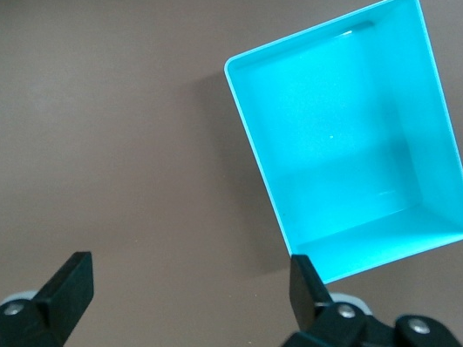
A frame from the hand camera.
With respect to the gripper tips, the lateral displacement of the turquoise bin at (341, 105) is 0.203 meters to the right.
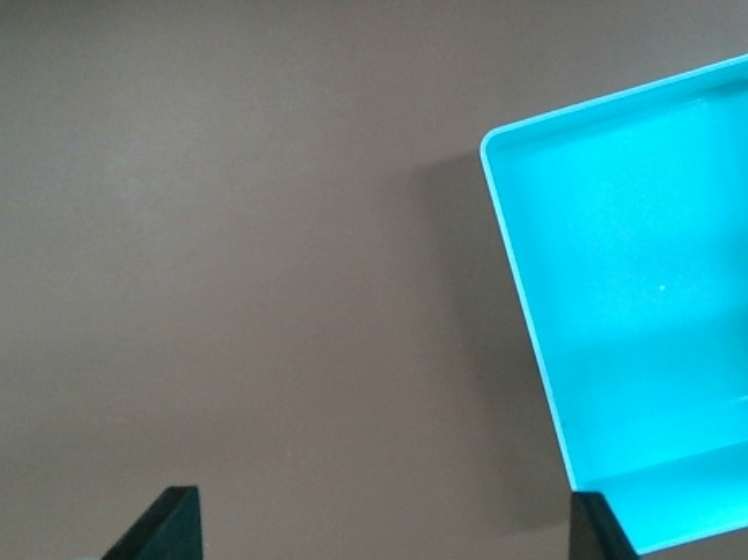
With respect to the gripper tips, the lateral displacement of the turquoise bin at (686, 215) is 0.223 meters to the right.
